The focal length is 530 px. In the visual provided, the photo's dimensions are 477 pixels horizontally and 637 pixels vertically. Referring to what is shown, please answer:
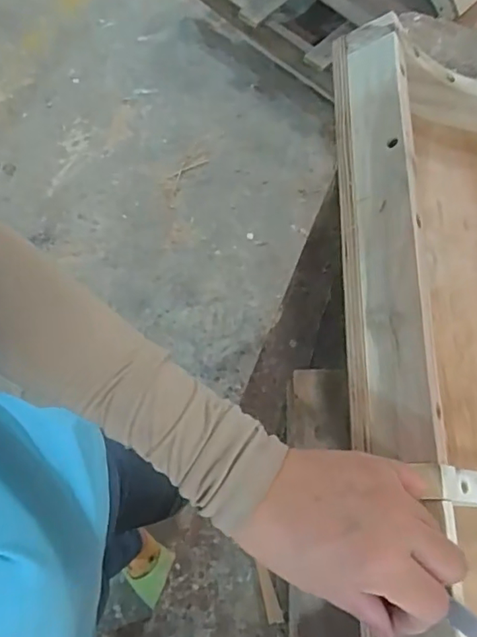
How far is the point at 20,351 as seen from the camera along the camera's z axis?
0.863 feet

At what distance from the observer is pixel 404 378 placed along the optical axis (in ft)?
1.078

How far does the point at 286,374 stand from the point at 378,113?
218 millimetres

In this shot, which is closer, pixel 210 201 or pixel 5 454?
pixel 5 454

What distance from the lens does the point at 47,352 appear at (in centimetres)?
26.3

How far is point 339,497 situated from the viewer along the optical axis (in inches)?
10.09

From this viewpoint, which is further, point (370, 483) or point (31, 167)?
point (31, 167)

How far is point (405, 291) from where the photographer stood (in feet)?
1.124

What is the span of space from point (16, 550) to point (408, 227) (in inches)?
12.24

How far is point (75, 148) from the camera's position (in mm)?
1545

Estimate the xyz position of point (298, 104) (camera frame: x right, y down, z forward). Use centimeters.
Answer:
(18.2, -65.1, 162.8)

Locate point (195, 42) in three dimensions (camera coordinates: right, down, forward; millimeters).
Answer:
(-136, -866, 1675)

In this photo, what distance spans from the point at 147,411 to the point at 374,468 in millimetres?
122

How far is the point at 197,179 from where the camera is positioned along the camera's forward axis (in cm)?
150.4

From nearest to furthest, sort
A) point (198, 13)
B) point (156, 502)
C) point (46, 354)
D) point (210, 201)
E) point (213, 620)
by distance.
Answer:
point (46, 354) < point (213, 620) < point (156, 502) < point (210, 201) < point (198, 13)

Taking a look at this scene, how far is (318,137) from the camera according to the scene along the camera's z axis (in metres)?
1.572

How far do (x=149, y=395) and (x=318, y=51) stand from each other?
1498mm

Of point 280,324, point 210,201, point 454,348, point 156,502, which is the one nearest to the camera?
point 454,348

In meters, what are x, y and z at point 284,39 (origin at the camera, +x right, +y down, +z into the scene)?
(0.132, -0.809, 1.550)

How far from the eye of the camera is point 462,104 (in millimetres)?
490

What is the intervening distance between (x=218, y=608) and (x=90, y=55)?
5.452ft

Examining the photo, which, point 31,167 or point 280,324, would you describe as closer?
point 280,324

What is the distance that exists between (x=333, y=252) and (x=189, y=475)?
28.5 centimetres
